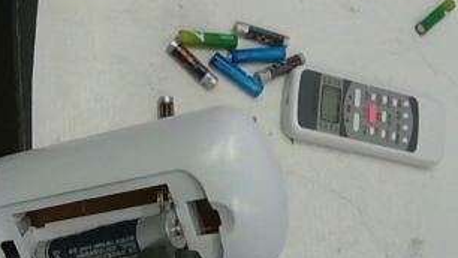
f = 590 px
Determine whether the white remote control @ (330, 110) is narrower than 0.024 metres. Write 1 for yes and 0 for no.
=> 0
